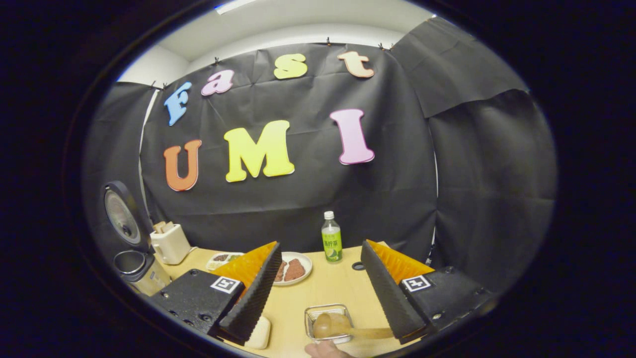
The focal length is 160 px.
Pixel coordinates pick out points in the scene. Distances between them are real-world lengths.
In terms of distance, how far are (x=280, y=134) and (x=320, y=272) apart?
0.706 m

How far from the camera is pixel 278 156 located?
0.753 meters

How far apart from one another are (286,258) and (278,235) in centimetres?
22.6

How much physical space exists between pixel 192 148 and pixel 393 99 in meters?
1.203

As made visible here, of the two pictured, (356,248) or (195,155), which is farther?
(195,155)

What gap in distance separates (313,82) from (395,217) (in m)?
0.989

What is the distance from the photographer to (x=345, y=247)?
788 millimetres

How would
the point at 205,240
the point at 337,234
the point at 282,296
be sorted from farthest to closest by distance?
the point at 205,240, the point at 337,234, the point at 282,296

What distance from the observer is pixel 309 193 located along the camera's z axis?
0.766 m

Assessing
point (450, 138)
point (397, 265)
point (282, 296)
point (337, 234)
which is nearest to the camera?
point (397, 265)

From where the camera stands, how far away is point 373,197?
2.582 feet

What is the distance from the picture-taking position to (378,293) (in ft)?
0.274

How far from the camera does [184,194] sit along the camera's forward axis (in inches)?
26.18

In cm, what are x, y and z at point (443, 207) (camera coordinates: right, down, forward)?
(71.6, 16.5, 69.5)

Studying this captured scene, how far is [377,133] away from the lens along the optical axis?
2.517 feet

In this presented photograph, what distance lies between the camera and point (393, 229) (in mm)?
790

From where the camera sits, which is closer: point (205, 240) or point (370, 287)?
point (370, 287)

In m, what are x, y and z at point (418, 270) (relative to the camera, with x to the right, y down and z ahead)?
(0.071, 0.071, 0.080)

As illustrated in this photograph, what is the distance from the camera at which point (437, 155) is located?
2.327 ft

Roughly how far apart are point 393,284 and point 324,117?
83.6 cm

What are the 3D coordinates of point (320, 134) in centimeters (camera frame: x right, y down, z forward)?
(1.1, -27.4, 77.1)

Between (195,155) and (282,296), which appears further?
(195,155)

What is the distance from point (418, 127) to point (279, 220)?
951 mm
